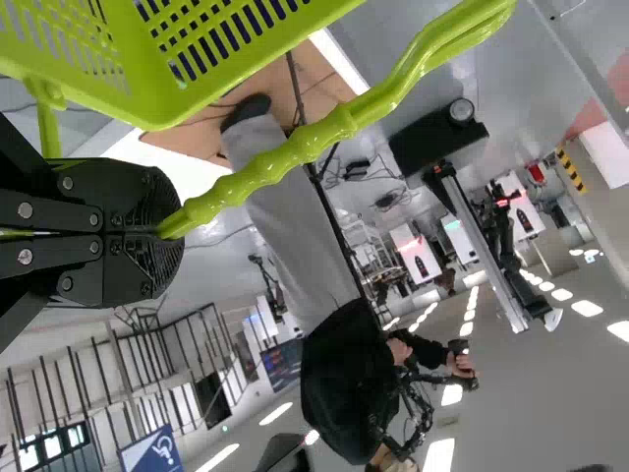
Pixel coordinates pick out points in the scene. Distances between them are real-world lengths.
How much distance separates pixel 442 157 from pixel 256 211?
1452 mm

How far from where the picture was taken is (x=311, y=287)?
1363 mm

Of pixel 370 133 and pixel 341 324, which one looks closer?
pixel 341 324

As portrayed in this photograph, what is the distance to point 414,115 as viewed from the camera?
2.38 m

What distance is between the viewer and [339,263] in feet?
4.58

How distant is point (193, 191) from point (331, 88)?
34.02 inches

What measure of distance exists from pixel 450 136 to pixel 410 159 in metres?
0.28

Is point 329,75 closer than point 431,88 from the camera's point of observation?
Yes

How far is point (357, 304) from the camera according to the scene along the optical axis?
140.1 cm

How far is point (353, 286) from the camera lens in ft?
4.63

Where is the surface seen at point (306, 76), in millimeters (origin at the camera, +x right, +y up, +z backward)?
(-29, 582, -1435)

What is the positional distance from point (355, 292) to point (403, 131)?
145.8 centimetres

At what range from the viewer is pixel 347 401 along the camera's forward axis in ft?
4.14

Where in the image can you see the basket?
(237,59)

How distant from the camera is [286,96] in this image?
1.48 meters

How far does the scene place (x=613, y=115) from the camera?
44.5 centimetres

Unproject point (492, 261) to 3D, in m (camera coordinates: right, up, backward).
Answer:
(1.133, -0.183, -2.434)
